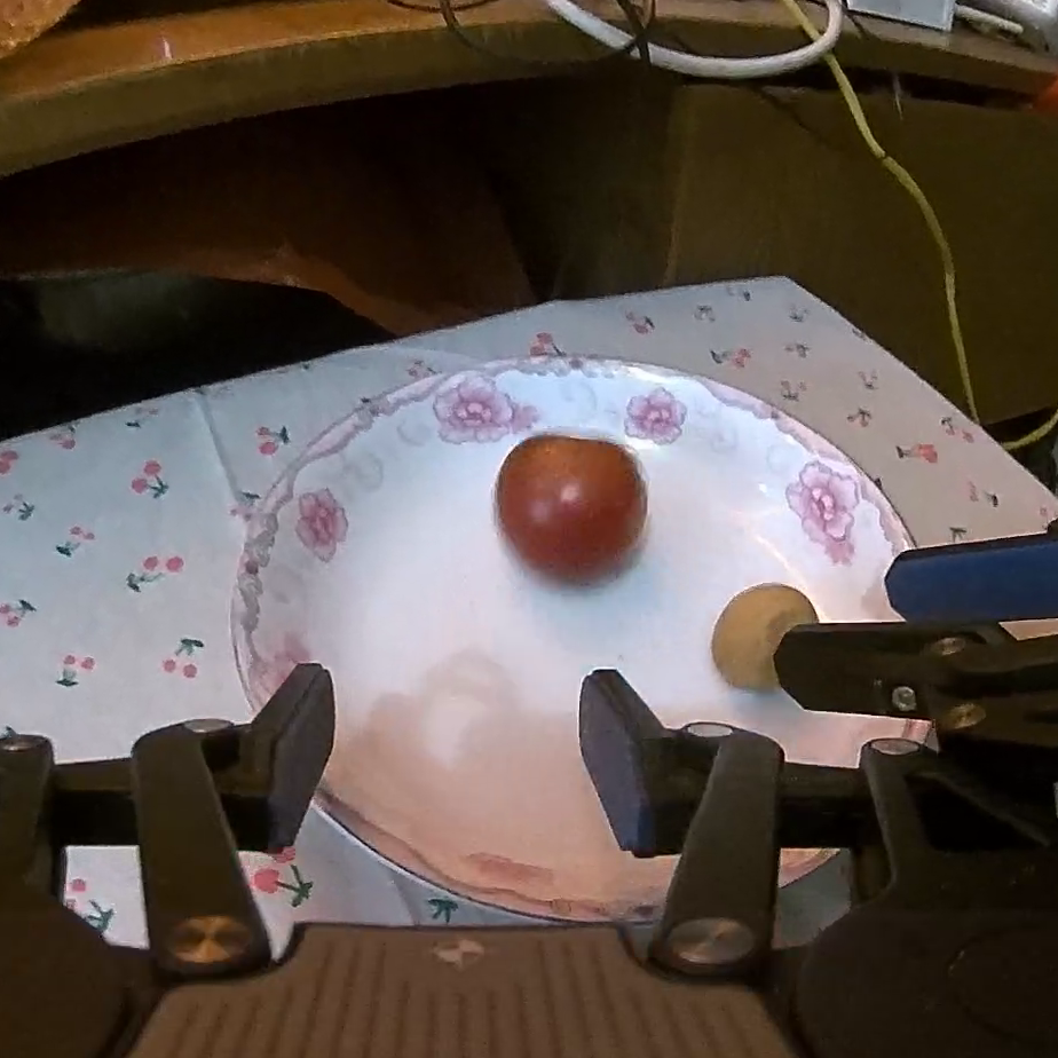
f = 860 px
Prompt: If the white flowered plate at (378, 569) stays put, which way does the small red tomato at (568, 496) go to reach it, right or left? Format: JSON
Response: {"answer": "left"}

Prompt: Does the small red tomato at (568, 496) measure more than 1 inch in width? Format: JSON
Response: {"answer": true}

